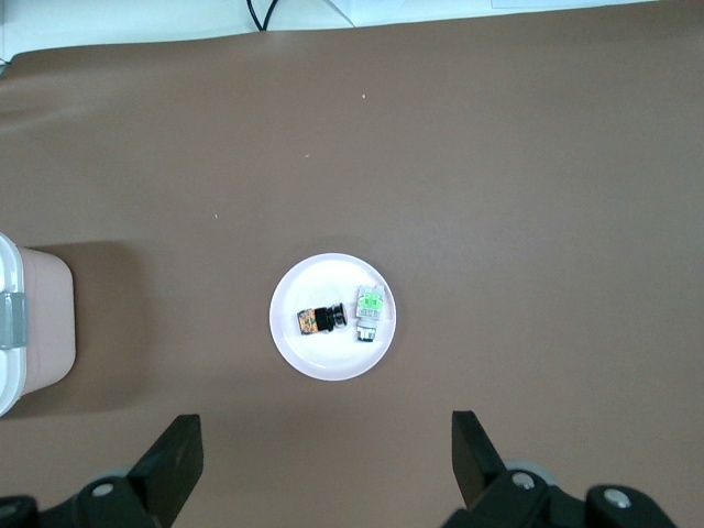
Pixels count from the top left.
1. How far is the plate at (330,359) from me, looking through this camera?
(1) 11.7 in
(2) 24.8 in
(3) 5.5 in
2
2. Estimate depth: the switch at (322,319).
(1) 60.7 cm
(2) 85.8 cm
1
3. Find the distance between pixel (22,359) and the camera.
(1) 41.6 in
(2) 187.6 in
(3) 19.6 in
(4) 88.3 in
3
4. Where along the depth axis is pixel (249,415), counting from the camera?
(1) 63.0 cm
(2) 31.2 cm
1
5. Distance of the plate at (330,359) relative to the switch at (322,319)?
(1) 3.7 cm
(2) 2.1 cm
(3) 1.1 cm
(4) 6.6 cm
4
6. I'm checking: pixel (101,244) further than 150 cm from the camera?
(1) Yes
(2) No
2
